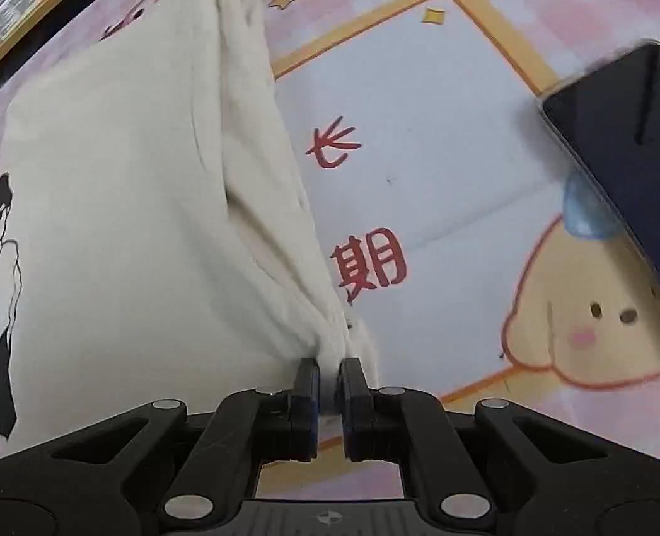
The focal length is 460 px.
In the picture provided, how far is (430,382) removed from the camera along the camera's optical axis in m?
0.162

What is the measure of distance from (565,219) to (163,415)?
0.149m

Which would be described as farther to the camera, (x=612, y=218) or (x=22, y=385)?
(x=22, y=385)

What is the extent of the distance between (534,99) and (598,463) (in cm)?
16.4

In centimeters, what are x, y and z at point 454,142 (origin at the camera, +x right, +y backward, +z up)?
(5.3, -19.0, 5.3)

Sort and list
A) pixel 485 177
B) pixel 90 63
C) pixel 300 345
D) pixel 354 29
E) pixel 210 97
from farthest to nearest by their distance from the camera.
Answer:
pixel 90 63 → pixel 354 29 → pixel 210 97 → pixel 485 177 → pixel 300 345

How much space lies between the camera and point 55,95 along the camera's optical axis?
0.287 metres

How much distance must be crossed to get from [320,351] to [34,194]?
0.226 metres

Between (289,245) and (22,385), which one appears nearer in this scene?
(289,245)

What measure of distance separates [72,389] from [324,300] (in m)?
0.131

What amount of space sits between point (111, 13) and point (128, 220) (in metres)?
0.335

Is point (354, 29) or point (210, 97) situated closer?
point (210, 97)

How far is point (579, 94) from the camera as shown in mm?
163

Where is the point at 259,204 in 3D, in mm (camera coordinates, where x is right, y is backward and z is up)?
(-26, -173, 24)

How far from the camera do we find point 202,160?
0.190 metres

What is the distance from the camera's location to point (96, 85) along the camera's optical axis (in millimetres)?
265

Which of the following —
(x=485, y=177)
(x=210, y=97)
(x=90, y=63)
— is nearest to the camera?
(x=485, y=177)

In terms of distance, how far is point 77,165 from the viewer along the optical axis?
243mm

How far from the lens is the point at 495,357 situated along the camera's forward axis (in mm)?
156

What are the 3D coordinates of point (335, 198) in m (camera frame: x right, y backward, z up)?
(0.002, -0.204, 0.030)

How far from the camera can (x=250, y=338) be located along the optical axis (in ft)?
0.523

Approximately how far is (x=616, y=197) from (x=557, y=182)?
0.084ft

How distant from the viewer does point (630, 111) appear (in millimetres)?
152
